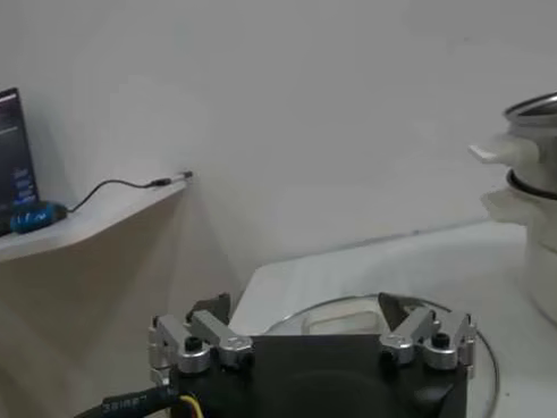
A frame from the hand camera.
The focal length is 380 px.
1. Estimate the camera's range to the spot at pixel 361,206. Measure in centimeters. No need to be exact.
73
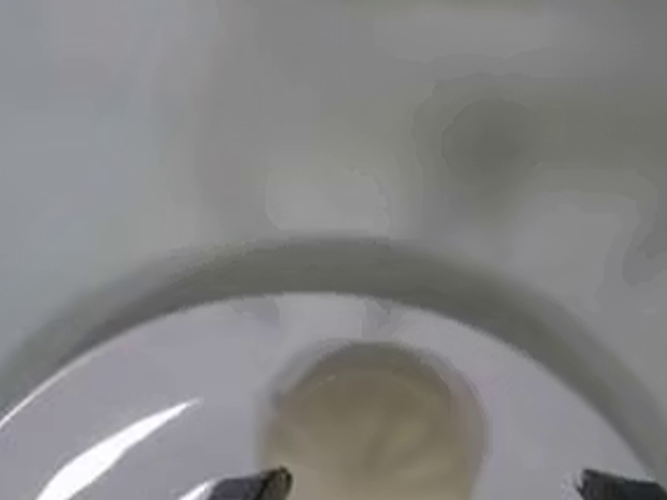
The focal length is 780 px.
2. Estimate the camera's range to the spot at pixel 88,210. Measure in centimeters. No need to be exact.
32
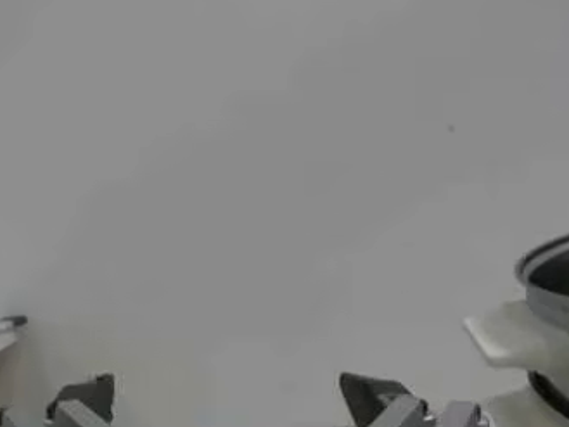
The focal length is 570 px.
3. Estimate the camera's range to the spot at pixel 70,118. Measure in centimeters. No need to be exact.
67
